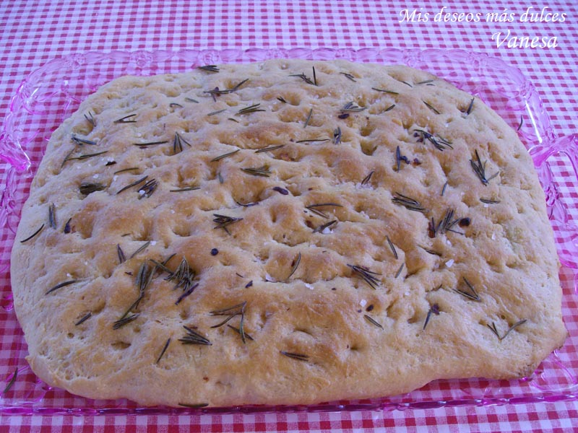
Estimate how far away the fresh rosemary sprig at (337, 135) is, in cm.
50.1
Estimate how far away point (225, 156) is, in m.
0.483
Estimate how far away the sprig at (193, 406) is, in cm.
38.2
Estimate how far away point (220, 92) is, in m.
0.443
